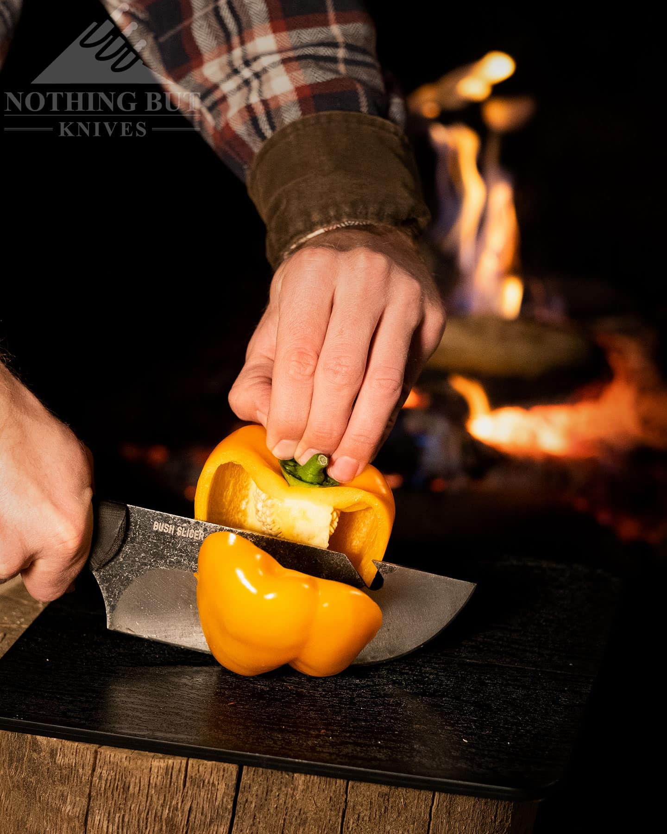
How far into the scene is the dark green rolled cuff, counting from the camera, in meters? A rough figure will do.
roughly 0.62 metres
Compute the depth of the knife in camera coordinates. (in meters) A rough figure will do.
roughly 0.58 metres
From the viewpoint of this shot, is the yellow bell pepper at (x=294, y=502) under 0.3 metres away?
no
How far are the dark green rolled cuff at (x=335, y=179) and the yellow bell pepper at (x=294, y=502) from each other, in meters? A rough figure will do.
roughly 0.16 metres
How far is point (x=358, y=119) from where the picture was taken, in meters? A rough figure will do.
roughly 0.64 metres
